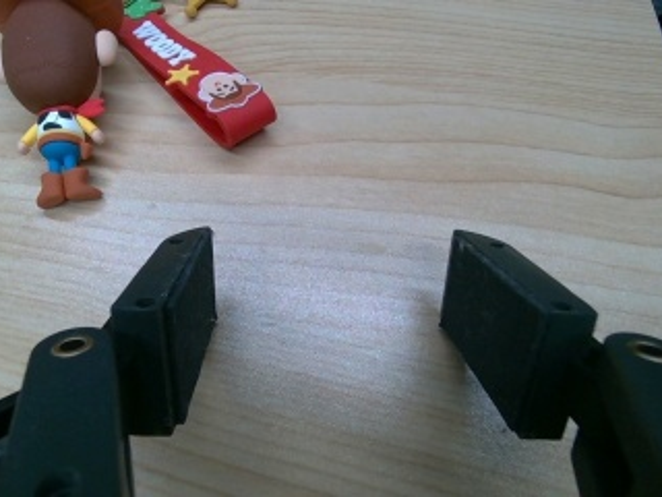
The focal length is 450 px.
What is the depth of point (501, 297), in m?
0.07
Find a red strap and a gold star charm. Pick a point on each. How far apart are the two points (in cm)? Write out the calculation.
Red strap: pixel (224, 100), depth ≈ 12.5 cm
Gold star charm: pixel (178, 75), depth ≈ 13.4 cm
Difference across the image ≈ 1.8 cm
Depth difference = 13.4 - 12.5 = 0.9 cm
Total distance = sqrt(difference across the image^2 + depth difference^2) = sqrt(1.8^2 + 0.9^2) = 2.0 cm
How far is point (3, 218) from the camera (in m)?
0.12
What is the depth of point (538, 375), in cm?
6.7
